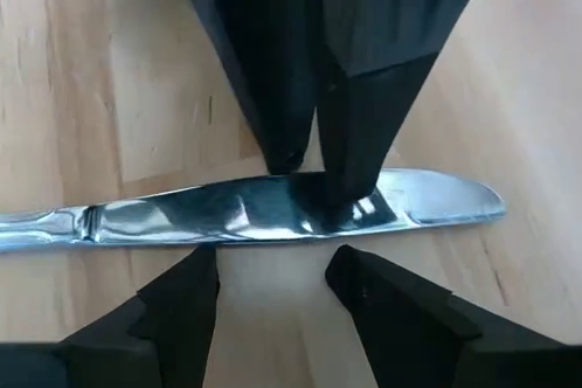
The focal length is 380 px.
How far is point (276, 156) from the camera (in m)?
0.114
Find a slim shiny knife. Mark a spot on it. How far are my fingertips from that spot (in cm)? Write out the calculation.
Where the fingertips would meet: at (289, 265), depth ≈ 10.9 cm
Slim shiny knife: at (261, 209), depth ≈ 11.0 cm
Ahead = object depth - fingertip depth = 11.0 - 10.9 = 0.1 cm
Right of the fingertips ≈ -0.8 cm
Down from the fingertips ≈ -1.6 cm
Straight-line distance = sqrt(ahead^2 + right^2 + down^2) = sqrt(0.1^2 + (-0.8)^2 + (-1.6)^2) = 1.8 cm
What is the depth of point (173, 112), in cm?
11.6
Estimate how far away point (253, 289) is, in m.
0.104
